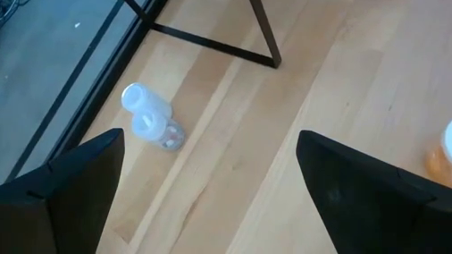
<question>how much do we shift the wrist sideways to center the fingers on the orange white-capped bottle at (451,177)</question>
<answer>Right by 18.7 cm</answer>
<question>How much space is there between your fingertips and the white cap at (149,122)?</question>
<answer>18.9 cm</answer>
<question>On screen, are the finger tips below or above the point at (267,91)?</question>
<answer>Below</answer>
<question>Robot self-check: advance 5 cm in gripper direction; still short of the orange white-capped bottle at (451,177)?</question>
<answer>Yep</answer>
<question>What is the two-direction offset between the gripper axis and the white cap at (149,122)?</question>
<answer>Left by 4.6 cm; down by 7.0 cm</answer>
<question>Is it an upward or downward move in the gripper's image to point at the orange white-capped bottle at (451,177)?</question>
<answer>Down</answer>
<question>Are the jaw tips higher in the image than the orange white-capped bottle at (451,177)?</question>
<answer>Yep</answer>
